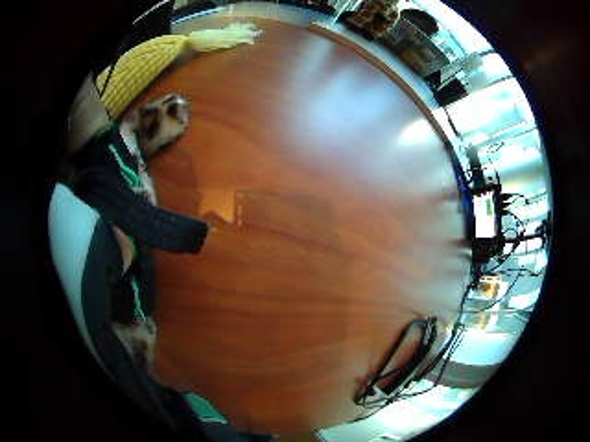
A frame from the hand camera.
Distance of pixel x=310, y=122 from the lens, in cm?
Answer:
8.0 centimetres.
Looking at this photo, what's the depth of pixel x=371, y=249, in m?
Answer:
0.084 metres.
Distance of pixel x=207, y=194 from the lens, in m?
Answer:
0.057 metres.
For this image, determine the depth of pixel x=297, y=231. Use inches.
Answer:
2.7 inches.
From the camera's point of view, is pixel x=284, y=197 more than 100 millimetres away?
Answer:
Nope.
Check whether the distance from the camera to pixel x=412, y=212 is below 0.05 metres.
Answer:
Nope.
